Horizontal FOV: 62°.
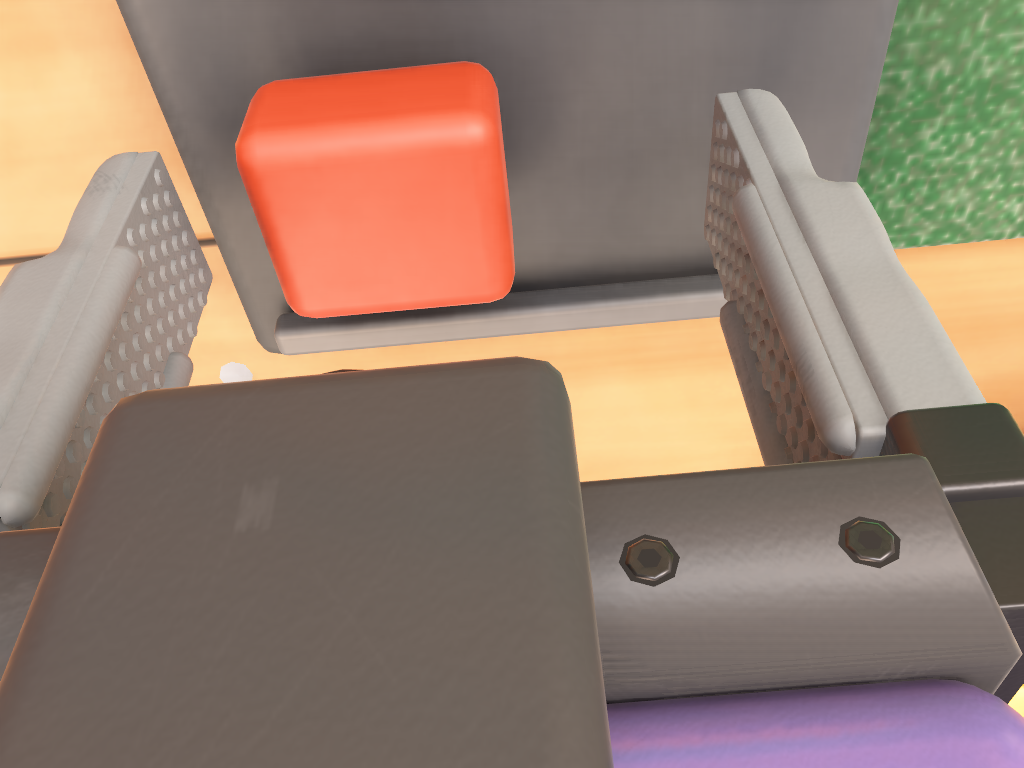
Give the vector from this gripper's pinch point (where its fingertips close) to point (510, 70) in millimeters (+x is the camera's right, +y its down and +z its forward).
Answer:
(12, -23, 5)

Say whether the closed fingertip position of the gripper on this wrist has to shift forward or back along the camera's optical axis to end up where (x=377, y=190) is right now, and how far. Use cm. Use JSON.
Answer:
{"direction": "back", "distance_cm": 1.9}

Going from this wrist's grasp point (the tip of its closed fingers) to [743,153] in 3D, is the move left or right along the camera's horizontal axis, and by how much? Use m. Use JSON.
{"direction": "right", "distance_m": 0.047}

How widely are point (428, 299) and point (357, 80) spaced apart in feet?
0.125

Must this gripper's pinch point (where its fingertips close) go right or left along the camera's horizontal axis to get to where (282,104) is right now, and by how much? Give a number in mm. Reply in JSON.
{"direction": "left", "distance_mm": 25}

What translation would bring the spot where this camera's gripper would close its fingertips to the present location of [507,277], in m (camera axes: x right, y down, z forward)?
(0.011, 0.016, -0.003)

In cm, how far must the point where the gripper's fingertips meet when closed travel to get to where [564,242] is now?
4.1

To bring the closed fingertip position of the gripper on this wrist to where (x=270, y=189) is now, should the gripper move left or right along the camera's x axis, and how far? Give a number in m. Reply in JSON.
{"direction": "left", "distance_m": 0.026}

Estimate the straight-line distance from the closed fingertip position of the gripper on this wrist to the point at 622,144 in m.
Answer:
0.040

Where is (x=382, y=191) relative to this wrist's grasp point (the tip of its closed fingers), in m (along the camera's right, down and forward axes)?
(-0.009, 0.004, -0.018)

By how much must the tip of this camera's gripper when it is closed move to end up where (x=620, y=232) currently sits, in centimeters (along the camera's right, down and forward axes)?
(3.5, 0.2, 3.2)

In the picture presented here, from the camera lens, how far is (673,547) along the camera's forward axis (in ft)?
0.232

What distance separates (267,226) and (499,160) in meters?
0.039

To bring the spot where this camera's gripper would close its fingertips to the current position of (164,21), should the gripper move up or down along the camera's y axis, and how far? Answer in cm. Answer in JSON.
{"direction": "up", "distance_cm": 2.9}

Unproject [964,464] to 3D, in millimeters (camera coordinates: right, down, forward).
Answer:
(44, 8, 84)

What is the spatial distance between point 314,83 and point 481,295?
0.146ft

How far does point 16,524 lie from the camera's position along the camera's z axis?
0.316 ft

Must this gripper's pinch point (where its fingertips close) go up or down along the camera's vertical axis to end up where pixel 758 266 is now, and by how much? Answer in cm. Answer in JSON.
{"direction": "down", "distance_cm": 1.9}

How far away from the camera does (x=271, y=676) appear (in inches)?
1.67

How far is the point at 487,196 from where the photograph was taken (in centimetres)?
13.8
